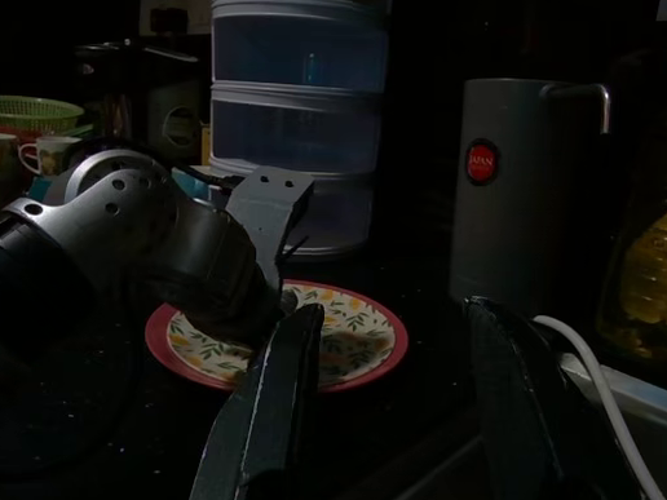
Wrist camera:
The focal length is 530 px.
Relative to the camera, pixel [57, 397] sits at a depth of 35.8 cm.
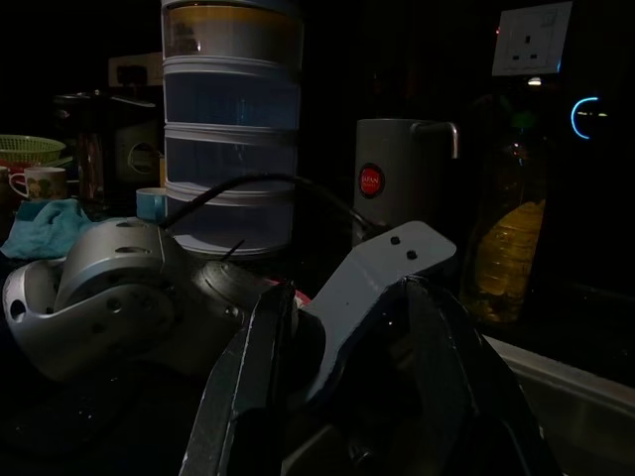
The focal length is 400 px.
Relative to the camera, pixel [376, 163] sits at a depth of 53.5 cm.
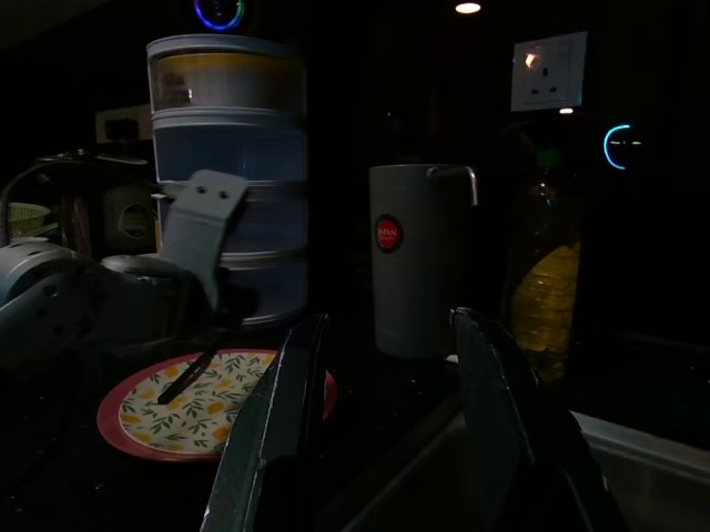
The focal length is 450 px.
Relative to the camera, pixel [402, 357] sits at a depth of 55.3 cm.
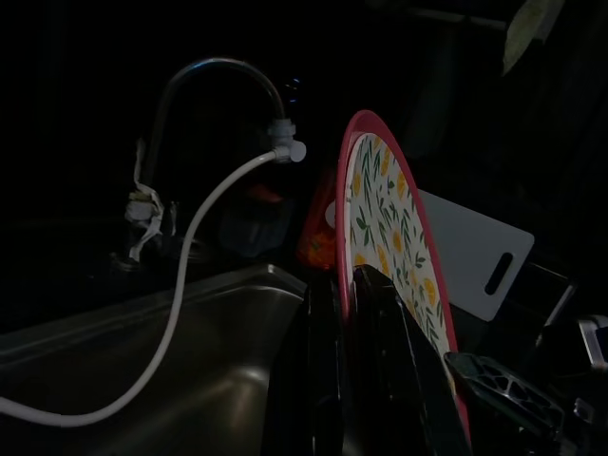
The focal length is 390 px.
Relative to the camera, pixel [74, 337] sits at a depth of 40.7 cm.
